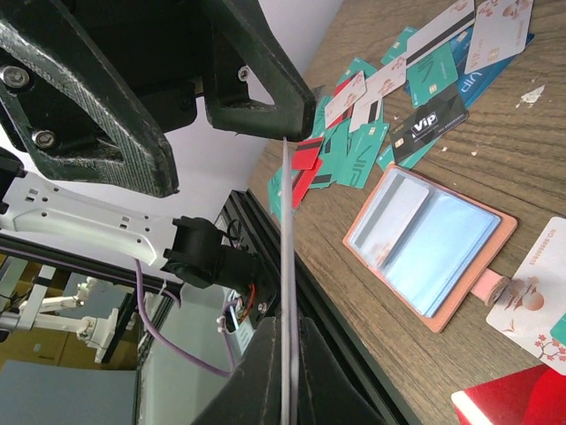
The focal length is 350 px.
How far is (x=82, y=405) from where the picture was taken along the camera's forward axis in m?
3.14

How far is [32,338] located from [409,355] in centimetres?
422.0

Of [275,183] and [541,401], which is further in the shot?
[275,183]

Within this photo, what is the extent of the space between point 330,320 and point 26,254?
27.32 inches

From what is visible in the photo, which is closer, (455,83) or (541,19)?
(541,19)

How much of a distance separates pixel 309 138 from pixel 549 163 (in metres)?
0.37

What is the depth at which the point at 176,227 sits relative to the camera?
0.48 meters

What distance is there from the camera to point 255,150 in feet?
2.64

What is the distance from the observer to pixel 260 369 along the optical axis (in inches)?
2.53

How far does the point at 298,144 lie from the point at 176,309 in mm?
520

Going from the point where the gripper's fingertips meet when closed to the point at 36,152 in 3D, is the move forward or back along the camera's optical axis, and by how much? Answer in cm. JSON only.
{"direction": "forward", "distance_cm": 2.5}

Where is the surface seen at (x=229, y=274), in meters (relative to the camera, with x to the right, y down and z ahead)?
(-0.078, 0.094, 0.518)

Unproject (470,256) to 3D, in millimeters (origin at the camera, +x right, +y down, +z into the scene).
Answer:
(144, 33, 261)

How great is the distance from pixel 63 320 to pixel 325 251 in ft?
4.20

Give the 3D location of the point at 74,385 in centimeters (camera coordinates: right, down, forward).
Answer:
(-194.8, 163.1, 321.7)

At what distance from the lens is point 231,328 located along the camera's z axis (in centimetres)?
56.1

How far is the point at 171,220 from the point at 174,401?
392mm

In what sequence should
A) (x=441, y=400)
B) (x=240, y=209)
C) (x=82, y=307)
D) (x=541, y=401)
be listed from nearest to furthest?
1. (x=541, y=401)
2. (x=441, y=400)
3. (x=240, y=209)
4. (x=82, y=307)

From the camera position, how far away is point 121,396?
10.984 ft

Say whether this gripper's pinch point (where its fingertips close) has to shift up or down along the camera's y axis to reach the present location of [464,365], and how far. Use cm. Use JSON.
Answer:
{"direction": "down", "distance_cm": 7.5}

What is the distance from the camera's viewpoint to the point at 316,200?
49.2 centimetres

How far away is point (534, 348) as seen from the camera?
21.2cm

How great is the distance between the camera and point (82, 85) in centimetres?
8.5

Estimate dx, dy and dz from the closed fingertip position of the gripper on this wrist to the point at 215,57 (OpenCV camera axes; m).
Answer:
(-0.028, -0.097, 0.044)

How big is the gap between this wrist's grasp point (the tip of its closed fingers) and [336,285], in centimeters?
30.5

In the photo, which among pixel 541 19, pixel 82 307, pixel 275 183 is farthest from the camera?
pixel 82 307

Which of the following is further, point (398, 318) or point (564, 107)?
point (398, 318)
